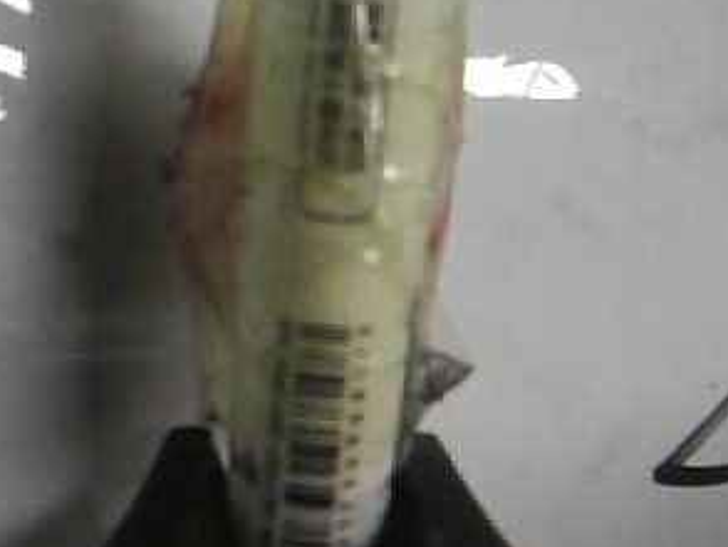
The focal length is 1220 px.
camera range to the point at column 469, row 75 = 5 inches
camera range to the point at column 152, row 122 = 5 inches
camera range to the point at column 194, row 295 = 4 inches
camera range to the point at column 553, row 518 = 6 inches
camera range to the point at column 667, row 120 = 6 inches
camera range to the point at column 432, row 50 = 3 inches
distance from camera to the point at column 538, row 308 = 6 inches
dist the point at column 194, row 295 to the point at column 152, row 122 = 1 inch
